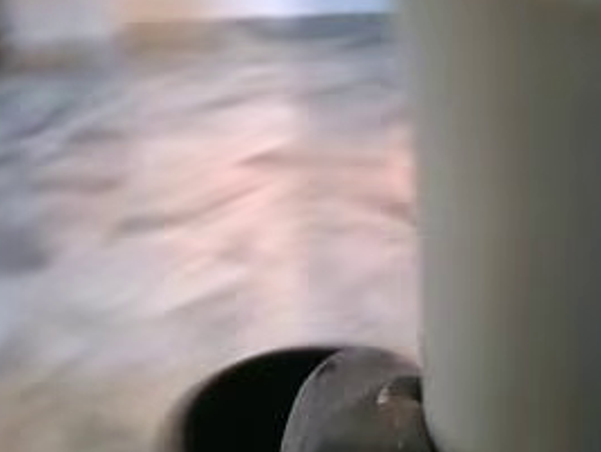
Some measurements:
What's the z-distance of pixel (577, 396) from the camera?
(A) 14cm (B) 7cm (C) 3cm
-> B
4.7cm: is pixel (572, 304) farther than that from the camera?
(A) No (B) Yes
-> B
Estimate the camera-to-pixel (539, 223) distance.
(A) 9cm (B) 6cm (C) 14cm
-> B
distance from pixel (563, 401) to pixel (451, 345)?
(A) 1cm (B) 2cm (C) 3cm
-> A
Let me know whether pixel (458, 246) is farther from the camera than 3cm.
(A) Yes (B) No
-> A
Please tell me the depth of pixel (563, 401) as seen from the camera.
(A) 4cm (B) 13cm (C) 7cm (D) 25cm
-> C
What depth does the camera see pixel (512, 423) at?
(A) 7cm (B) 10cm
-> A
